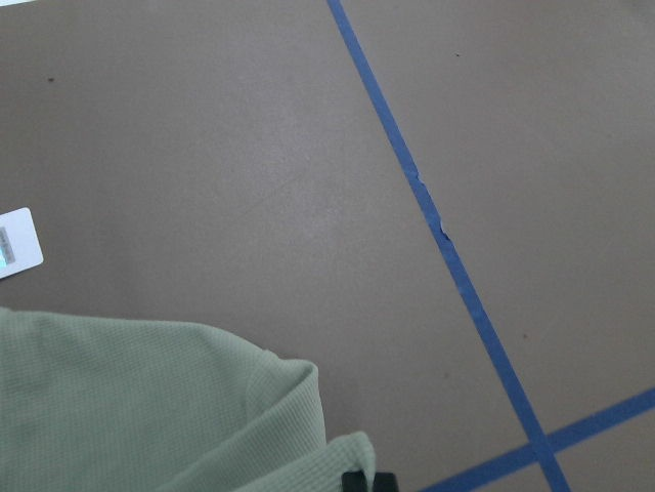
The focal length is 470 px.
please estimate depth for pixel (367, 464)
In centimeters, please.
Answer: 16.2 centimeters
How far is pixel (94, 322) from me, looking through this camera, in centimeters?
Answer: 26.3 centimeters
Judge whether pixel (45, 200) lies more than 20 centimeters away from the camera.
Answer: yes
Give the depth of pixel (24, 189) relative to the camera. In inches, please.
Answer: 11.5 inches
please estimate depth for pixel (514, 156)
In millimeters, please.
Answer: 331 millimeters
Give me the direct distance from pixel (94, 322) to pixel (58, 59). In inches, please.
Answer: 7.7 inches
